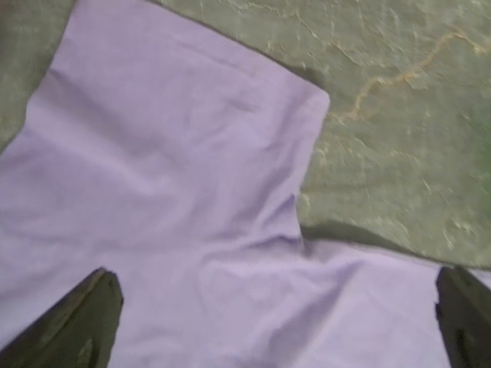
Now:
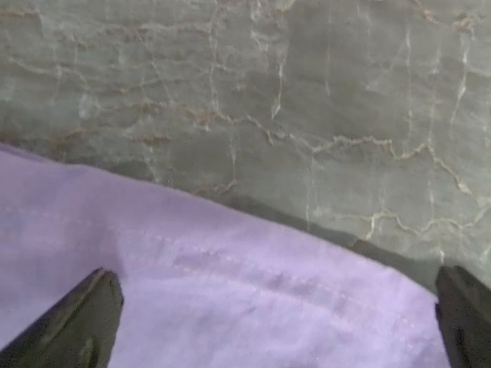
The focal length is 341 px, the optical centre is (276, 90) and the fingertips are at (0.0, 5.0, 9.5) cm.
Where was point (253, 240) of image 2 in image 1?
[212, 41]
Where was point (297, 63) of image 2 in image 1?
out of view
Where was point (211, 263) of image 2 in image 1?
[192, 47]
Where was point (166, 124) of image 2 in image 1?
out of view
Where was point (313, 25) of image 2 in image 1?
out of view
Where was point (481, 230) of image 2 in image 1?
[324, 57]
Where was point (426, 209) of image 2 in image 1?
[295, 42]
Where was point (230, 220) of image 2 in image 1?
[201, 31]
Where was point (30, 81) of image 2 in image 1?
out of view
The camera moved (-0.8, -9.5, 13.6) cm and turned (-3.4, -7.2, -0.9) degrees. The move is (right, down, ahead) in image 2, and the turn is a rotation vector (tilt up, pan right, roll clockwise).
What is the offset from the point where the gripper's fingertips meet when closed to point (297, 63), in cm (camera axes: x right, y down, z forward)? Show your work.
Same point in image 1: out of view, so can't triangulate
Estimated depth ≈ 12.1 cm
Right of the camera = (x - centre x) * depth / focal length = (297 - 276) * 12.1 / 341 = 0.7 cm
Down from the camera = (y - centre y) * depth / focal length = (63 - 90) * 12.1 / 341 = -1.0 cm
From the fingertips = (right, down, depth) - fingertips = (0.7, -1.0, 12.1) - (0.0, 5.0, 9.5) = (0.7, -6.0, 2.6) cm
Would the fingertips close on that exact spot? no
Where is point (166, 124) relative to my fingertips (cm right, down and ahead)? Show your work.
Same point in image 1: out of view, so can't triangulate
Estimated depth ≈ 11.0 cm
Right of the camera = (x - centre x) * depth / focal length = (166 - 276) * 11.0 / 341 = -3.5 cm
Down from the camera = (y - centre y) * depth / focal length = (124 - 90) * 11.0 / 341 = 1.1 cm
From the fingertips = (right, down, depth) - fingertips = (-3.5, 1.1, 11.0) - (0.0, 5.0, 9.5) = (-3.5, -3.9, 1.5) cm
Would the fingertips close on that exact spot? no
